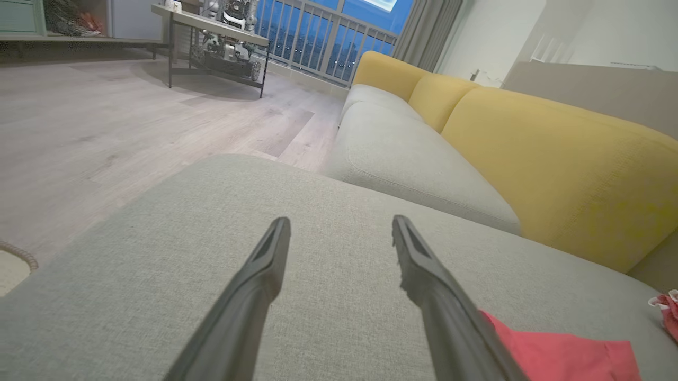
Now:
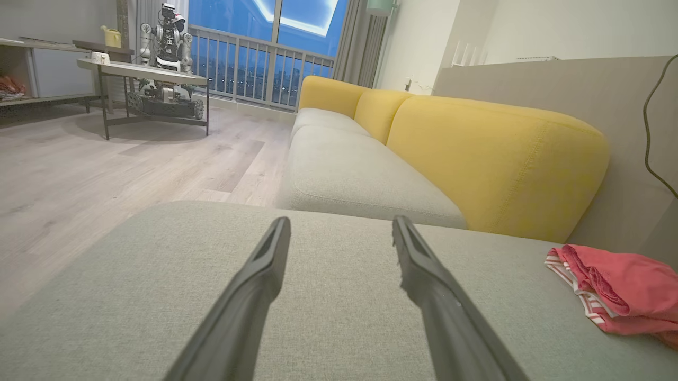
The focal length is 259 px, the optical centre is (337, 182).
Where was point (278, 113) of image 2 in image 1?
[330, 86]
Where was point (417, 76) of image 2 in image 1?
[486, 67]
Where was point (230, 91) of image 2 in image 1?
[286, 57]
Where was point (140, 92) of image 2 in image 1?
[203, 46]
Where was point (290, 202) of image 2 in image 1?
[342, 176]
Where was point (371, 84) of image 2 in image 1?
[432, 68]
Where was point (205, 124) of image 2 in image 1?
[260, 86]
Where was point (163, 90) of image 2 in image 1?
[225, 46]
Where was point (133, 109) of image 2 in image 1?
[195, 61]
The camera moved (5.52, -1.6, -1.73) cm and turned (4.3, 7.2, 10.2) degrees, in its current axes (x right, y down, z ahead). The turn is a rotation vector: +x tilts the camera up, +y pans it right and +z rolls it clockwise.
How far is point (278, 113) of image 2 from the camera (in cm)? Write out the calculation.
In image 1: (330, 86)
Lens distortion: small
With the camera's turn undone = (330, 86) rotated by (-4.3, -7.2, -10.2) degrees = (283, 112)
Disparity in x = 283 - 278 = 5 px, too small to triangulate
Depth ≈ 323.6 cm
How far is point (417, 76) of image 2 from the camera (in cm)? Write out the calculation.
In image 1: (486, 67)
Lens distortion: small
With the camera's turn undone = (486, 67) rotated by (-4.3, -7.2, -10.2) degrees = (423, 76)
Disparity in x = 423 - 417 = 6 px, too small to triangulate
Depth ≈ 206.7 cm
